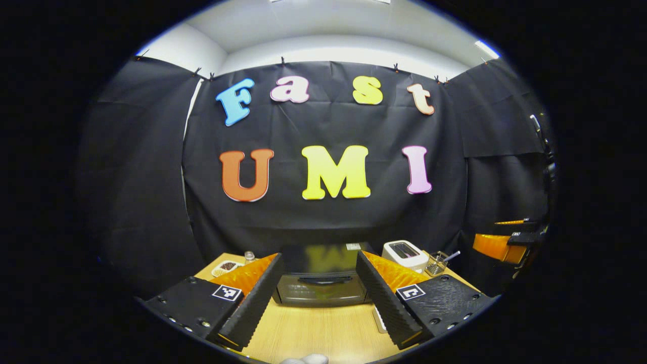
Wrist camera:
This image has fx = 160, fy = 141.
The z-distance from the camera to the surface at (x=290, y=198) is 78.8 cm.
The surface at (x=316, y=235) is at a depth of 76.1 cm.
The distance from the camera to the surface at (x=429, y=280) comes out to 6.6 cm.
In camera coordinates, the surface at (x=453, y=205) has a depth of 75.2 cm.
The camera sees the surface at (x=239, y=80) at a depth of 77.3 cm.
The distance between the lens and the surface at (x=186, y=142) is 67.5 cm.
